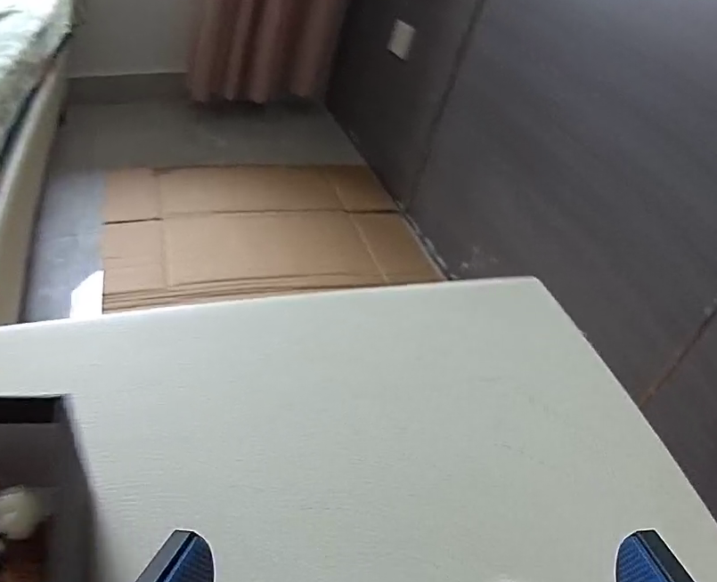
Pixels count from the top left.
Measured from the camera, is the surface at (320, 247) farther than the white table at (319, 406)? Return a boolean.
True
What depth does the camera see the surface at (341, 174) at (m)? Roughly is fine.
About 1.39 m.
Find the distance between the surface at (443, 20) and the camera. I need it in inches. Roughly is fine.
About 43 in.
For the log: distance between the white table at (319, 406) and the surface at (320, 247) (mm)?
About 878 mm.
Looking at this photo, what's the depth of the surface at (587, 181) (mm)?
About 760 mm.
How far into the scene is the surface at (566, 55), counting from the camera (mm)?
About 780 mm.
